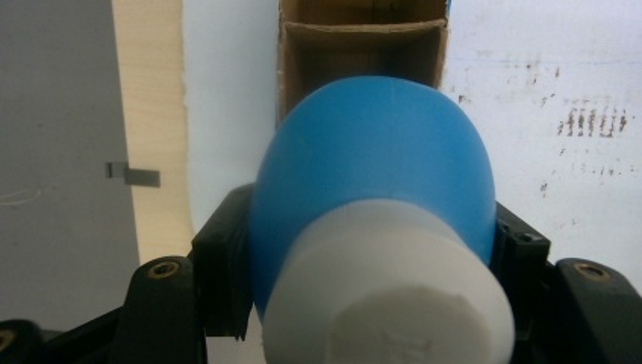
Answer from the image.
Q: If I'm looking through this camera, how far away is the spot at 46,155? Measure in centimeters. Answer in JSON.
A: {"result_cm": 104.4}
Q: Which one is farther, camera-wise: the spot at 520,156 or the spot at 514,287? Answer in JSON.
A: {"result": "spot at 520,156"}
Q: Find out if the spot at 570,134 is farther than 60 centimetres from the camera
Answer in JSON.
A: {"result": false}
